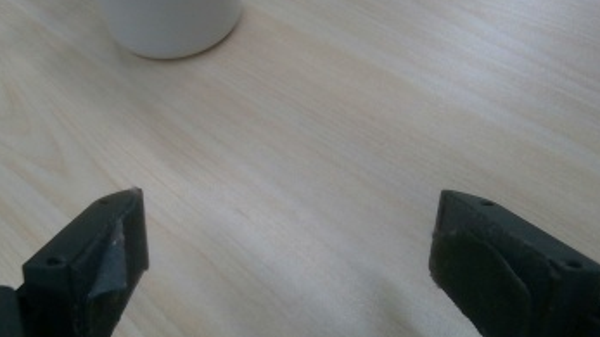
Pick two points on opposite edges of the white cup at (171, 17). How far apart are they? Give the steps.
Physical size: about 6.3 cm
Edges: (104, 17), (237, 17)
Size in pixels = 237 - 104 = 133 px
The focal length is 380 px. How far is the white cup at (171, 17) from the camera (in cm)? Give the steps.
Distance = focal length * physical size / size in pixels = 380 * 6.3 / 133 = 18.0 cm
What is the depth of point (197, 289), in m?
0.130
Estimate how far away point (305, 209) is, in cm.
14.2
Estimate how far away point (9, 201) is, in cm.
15.3
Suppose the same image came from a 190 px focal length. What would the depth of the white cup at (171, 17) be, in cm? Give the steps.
Distance = focal length * physical size / size in pixels = 190 * 6.3 / 133 = 9.0 cm
